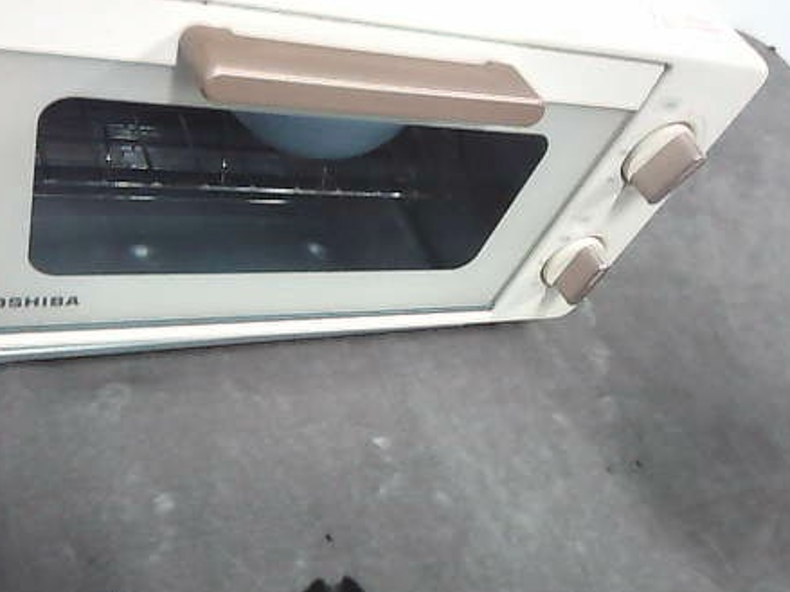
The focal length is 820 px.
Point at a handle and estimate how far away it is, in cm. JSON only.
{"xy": [240, 71], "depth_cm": 26.3}
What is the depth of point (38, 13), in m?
0.246
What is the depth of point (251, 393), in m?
0.437
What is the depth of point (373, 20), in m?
0.288
